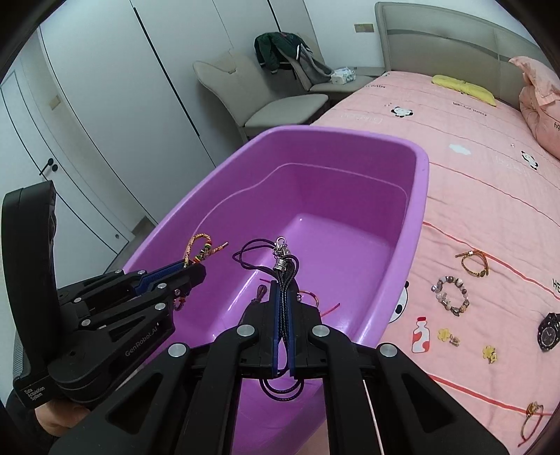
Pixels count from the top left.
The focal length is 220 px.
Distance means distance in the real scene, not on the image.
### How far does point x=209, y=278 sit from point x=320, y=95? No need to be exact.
1.18 m

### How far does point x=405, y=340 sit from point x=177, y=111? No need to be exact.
1.32 m

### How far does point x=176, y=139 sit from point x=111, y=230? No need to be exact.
0.96 m

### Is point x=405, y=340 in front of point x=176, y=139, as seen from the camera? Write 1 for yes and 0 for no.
1

